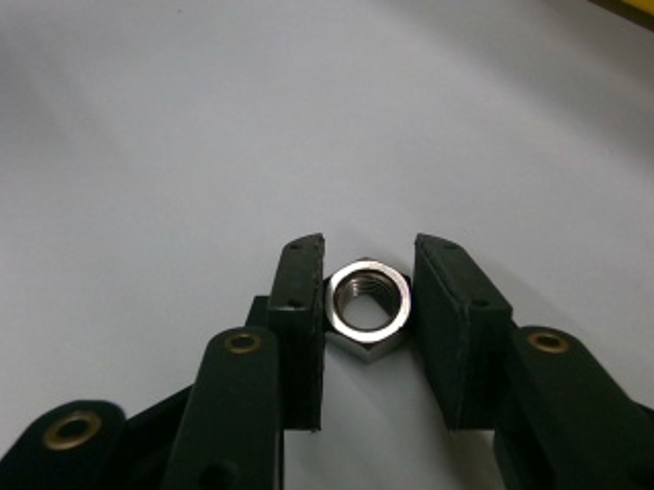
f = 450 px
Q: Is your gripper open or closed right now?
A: Partly open
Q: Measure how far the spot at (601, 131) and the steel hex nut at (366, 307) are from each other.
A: Around 94 mm, point to point.
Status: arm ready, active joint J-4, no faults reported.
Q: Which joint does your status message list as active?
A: The active joint is J-4.
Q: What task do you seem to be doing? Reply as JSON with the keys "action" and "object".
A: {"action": "grasp", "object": "hex nut"}
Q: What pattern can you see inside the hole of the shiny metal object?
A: The inside of the hole has ridged screw threads.
